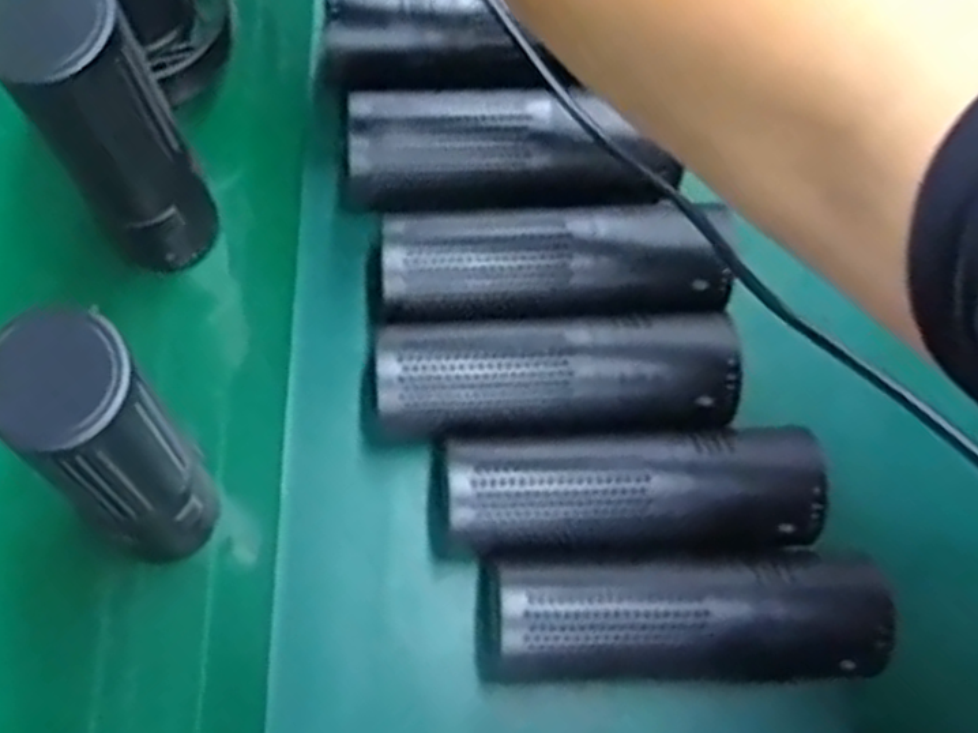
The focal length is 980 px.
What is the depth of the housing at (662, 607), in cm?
42.5
